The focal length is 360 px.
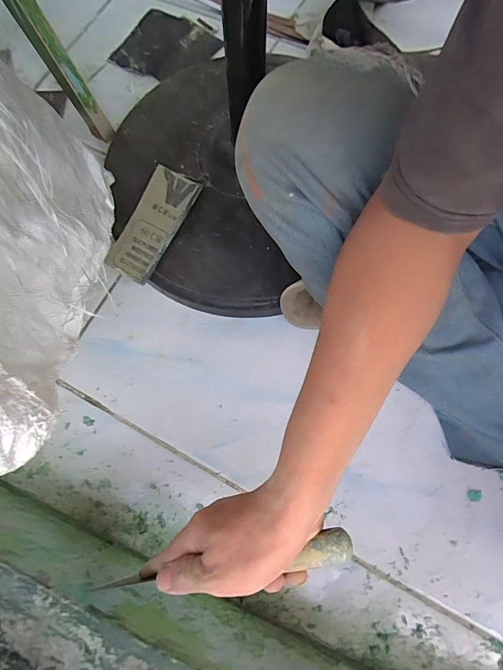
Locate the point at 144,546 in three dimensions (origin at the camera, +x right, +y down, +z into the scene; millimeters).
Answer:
(-113, 223, 377)

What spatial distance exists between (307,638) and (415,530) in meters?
0.147

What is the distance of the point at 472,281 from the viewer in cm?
31.5

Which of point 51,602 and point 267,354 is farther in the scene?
point 267,354

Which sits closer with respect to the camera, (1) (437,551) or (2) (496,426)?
(2) (496,426)

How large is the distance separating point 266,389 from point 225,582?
0.215m

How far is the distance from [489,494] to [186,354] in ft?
1.179

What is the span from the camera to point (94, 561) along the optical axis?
1.070ft

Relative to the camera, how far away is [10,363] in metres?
0.313

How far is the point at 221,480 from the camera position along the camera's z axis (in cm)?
39.0

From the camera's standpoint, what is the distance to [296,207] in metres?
0.270

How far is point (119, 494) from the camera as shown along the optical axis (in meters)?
0.394

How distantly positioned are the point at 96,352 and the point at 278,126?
0.327m

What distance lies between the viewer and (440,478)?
1.236 feet

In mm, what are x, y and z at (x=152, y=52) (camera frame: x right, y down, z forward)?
(-155, -441, 554)

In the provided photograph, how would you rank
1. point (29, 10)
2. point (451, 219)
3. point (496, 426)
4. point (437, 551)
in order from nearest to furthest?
point (451, 219) → point (496, 426) → point (437, 551) → point (29, 10)

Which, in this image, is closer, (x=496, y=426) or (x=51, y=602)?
(x=51, y=602)

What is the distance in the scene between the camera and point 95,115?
0.494m

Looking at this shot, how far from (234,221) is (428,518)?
385 mm

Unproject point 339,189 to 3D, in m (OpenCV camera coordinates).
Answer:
(0.065, -0.108, 0.264)

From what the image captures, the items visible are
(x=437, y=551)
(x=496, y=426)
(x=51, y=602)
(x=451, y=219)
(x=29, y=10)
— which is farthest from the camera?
(x=29, y=10)

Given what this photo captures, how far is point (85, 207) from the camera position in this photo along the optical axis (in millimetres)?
363

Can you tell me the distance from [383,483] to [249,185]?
0.324 metres
